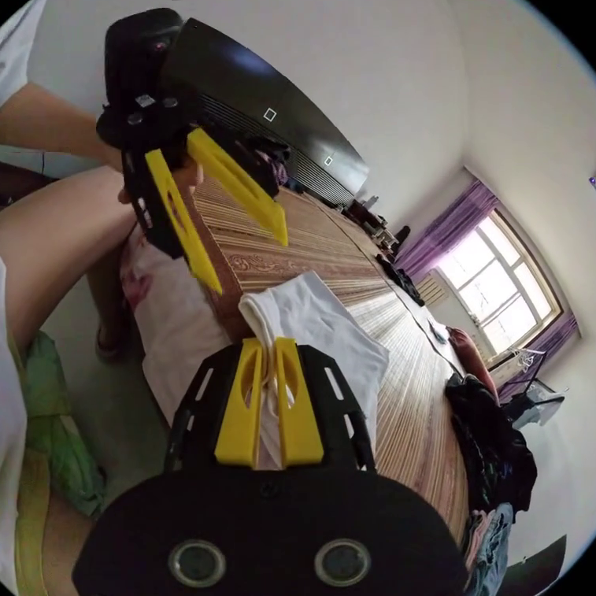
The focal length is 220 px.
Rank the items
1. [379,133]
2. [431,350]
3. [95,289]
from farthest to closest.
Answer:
[379,133] → [431,350] → [95,289]

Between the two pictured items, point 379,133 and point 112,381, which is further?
point 379,133

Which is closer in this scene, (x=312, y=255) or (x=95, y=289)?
(x=95, y=289)

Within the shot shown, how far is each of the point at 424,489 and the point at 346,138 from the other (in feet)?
11.108

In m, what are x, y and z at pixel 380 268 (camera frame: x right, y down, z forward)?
(0.772, -0.282, 2.009)

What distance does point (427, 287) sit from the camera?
5973 millimetres

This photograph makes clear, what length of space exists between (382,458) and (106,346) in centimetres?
124.9

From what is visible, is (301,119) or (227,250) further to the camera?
(301,119)

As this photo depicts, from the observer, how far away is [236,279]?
21.39 inches

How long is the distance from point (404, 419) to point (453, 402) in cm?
60.9

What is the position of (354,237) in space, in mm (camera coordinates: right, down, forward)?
(595, -630, 2256)

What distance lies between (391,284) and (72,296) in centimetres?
237.0

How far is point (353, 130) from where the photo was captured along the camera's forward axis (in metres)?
2.566

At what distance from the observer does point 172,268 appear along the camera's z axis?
18.68 inches

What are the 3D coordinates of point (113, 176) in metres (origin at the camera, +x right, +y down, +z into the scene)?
(-0.495, -0.352, 0.430)

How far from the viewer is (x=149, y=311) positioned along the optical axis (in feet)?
1.501

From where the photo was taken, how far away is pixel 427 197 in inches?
214.61

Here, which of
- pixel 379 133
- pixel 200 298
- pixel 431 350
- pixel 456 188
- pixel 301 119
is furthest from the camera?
pixel 456 188

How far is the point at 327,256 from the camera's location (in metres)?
1.192

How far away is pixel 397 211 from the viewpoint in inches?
206.28

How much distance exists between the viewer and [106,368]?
82.3cm

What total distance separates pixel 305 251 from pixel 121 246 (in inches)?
29.09

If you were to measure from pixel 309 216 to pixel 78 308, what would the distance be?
164.3 centimetres
